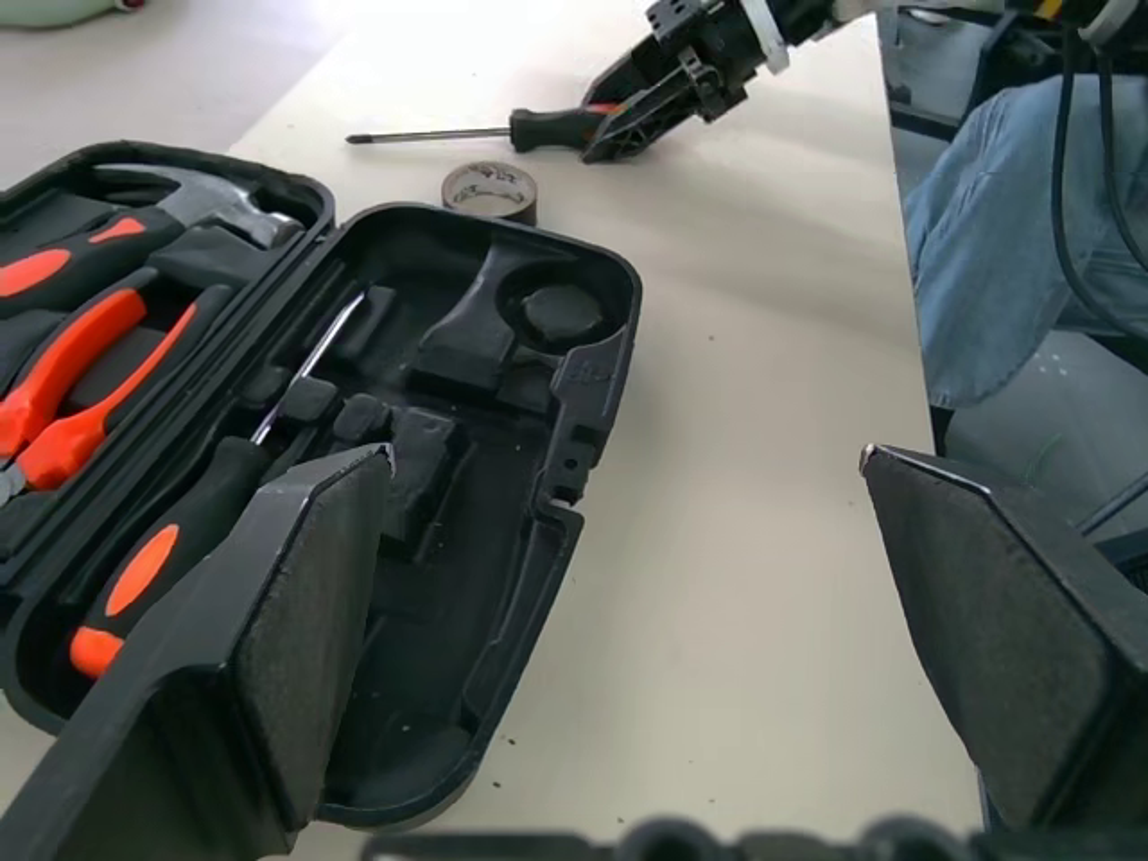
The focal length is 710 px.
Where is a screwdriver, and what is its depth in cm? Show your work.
Position in the image: (531, 130)
Endpoints: (354, 144), (599, 126)
Size in pixels = sqrt((599 - 354)^2 + (144 - 126)^2) = 246 px
Real size ≈ 14.6 cm
Depth = focal length * real size / size in pixels = 710 * 14.6 / 246 = 42.1 cm
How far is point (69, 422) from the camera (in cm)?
23.8
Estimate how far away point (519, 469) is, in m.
0.260
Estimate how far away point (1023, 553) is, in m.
0.068
